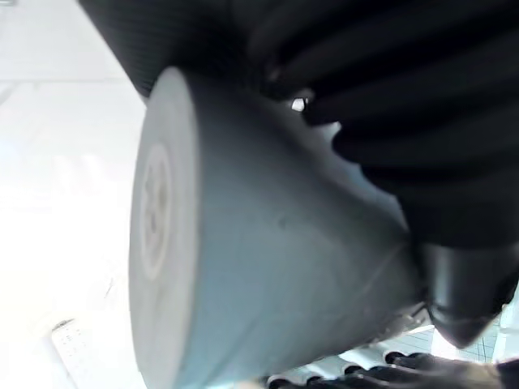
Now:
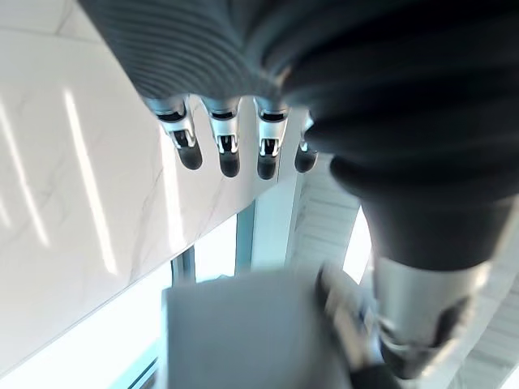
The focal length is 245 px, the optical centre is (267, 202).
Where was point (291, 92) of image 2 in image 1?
on the gripper
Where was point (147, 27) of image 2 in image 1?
on the gripper
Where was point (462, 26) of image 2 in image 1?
on the gripper
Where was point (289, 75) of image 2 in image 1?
on the gripper
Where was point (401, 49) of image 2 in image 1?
on the gripper
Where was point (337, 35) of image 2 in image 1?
on the gripper
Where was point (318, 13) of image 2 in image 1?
on the gripper
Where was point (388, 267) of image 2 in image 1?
on the gripper
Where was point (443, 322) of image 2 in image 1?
on the gripper
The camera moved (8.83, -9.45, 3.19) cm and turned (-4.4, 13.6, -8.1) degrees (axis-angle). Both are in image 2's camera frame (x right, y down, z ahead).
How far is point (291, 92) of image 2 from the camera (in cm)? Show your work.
Match in image 1: it moves with the camera, so can't triangulate
Depth ≈ 6.6 cm
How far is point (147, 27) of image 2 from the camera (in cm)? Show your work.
Match in image 1: it moves with the camera, so can't triangulate
Depth ≈ 6.7 cm
